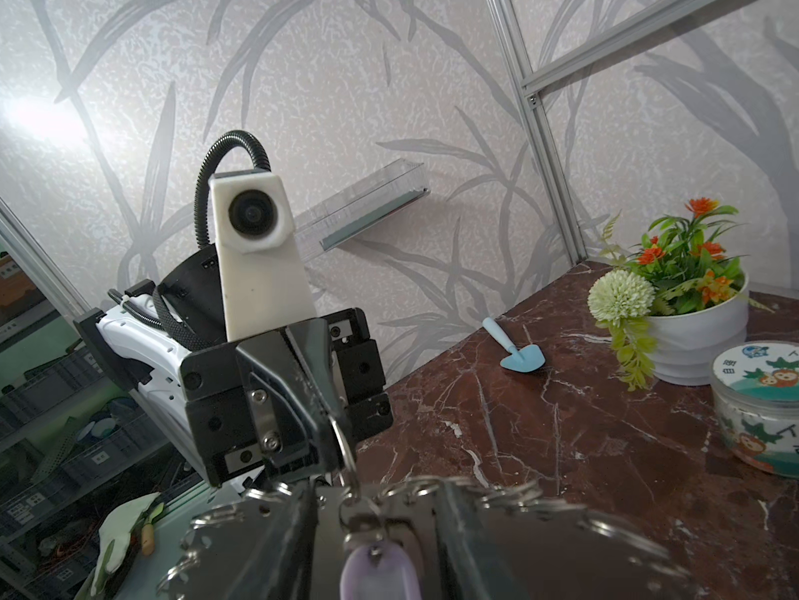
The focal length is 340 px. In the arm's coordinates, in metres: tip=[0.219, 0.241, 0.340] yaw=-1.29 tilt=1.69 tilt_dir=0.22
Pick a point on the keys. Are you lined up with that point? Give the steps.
Keys: at (379, 571)
Going straight down, the gripper lands at: (367, 495)
Offset right in the image ≈ 0.001 m
Offset up in the image ≈ -0.017 m
Image right, in the arm's axes = (cos(yaw), sin(yaw)) = (cos(-1.29), sin(-1.29)) = (0.277, -0.961)
Image up, in the arm's axes = (-sin(yaw), cos(yaw)) = (0.961, 0.277)
Move = offset right × image right + offset up × image up = 0.001 × (0.277, -0.961) + (-0.017) × (0.961, 0.277) = (-0.016, -0.006) m
Target = tip + move = (0.219, 0.241) + (-0.016, -0.006) = (0.203, 0.235) m
Length of the move = √((-0.016)² + (-0.006)²) = 0.017 m
Lined up (within 0.02 m)? 0.017 < 0.02, so yes
